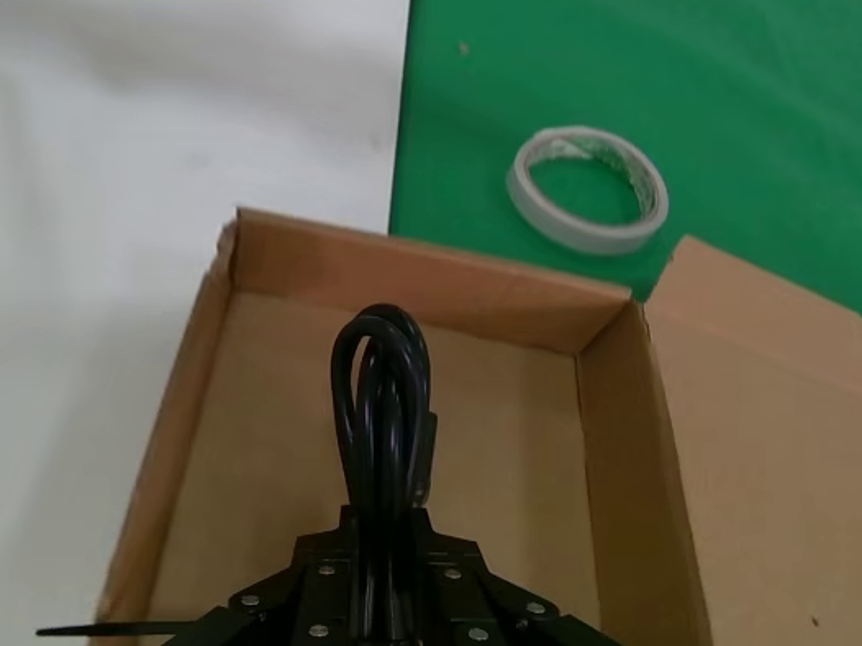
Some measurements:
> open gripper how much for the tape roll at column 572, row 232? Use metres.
0.090
